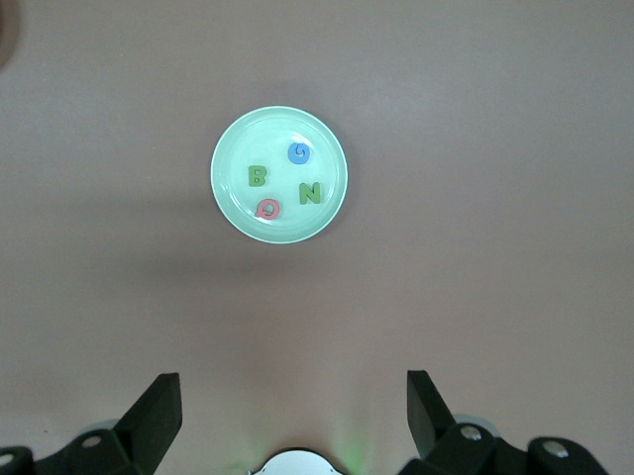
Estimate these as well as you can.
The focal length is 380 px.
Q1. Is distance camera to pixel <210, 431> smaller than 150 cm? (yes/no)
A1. Yes.

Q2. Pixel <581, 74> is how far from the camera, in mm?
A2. About 545 mm.

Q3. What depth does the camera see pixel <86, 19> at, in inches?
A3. Estimated at 20.7 in.

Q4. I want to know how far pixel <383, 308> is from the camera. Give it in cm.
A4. About 63.3 cm.

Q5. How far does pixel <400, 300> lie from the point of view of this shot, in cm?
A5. 63.0 cm.

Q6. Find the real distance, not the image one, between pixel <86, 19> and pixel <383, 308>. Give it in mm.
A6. 610 mm

